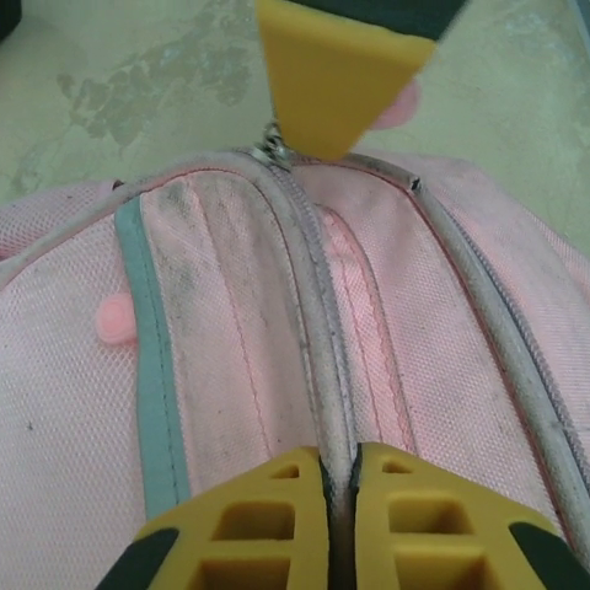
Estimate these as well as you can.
How far sideways, vertically and forward or back is the backpack near column 464, row 357 from the tool tip, in mm? Count right and up and forward as positive.
(27, 10, 26)
